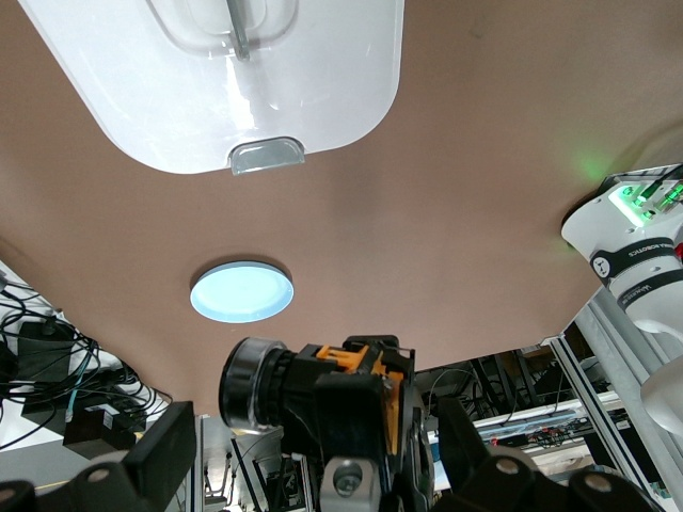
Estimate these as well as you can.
Measured from the fingertips, the switch located at [320, 401] is 56 mm away.
